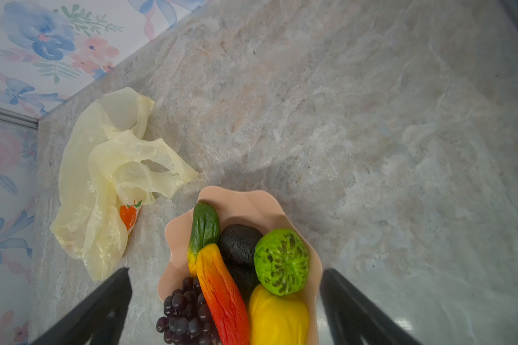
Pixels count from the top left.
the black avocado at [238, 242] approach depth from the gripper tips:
0.164 meters
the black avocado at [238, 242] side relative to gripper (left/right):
Right
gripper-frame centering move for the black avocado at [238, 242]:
Right by 0.012 meters, down by 0.148 meters
